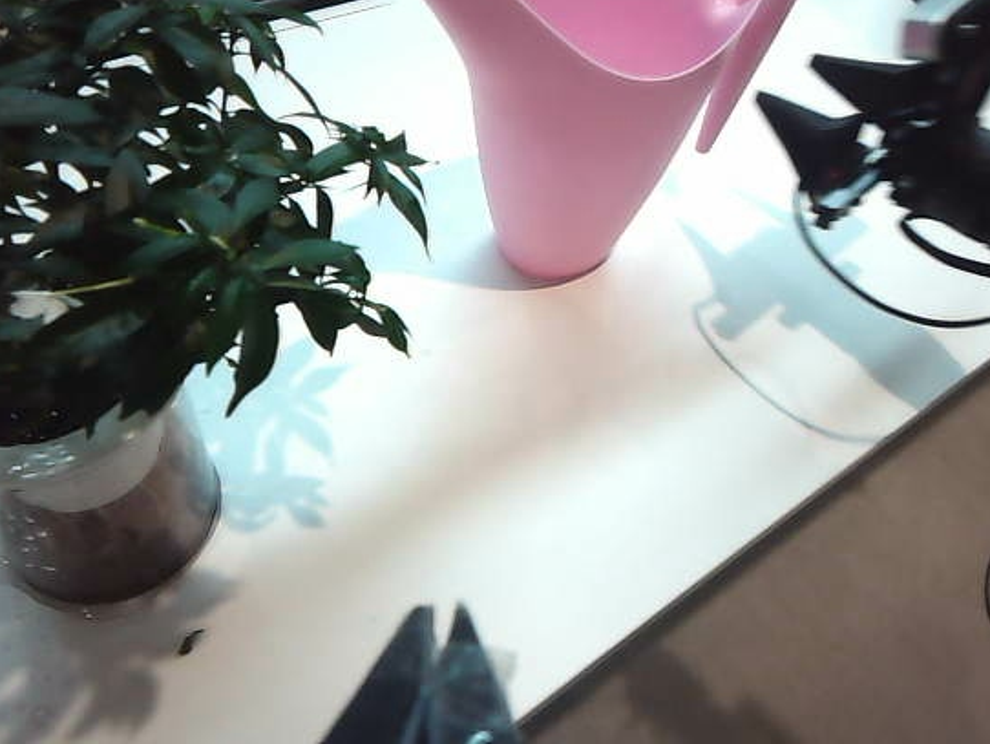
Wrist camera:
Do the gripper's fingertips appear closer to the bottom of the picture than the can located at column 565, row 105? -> Yes.
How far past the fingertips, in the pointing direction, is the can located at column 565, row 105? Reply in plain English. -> About 0.369 metres, forward only.
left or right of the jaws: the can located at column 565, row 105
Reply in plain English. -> Right, judging by the image.
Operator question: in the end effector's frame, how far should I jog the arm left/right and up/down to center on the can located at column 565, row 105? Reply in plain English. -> It's 0.028 metres to the right and 0.039 metres down in the gripper's frame.
